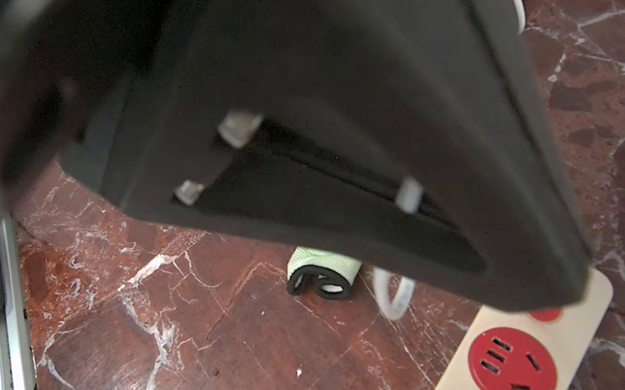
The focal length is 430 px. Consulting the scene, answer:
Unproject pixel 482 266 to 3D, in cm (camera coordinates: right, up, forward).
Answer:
(2.8, -1.2, 8.2)

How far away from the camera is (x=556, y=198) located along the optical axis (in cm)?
7.3

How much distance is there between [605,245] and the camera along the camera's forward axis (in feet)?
0.970

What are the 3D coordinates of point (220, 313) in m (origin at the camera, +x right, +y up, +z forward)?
(-0.068, -0.079, 0.306)

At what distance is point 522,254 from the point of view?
7.4cm

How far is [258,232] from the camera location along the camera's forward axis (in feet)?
0.268

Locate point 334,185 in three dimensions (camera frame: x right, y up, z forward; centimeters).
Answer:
(0.3, 0.2, 8.6)

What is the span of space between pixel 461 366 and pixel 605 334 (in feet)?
0.279

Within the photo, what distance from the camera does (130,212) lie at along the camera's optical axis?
0.246 ft

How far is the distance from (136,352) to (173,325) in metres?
0.033

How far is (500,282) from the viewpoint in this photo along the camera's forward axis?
8.2 cm

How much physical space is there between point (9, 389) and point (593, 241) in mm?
411

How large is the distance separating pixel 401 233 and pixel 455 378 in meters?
0.184

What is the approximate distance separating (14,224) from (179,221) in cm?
40.6

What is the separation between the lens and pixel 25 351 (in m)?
0.311

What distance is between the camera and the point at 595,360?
0.264m

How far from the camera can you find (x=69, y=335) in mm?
313
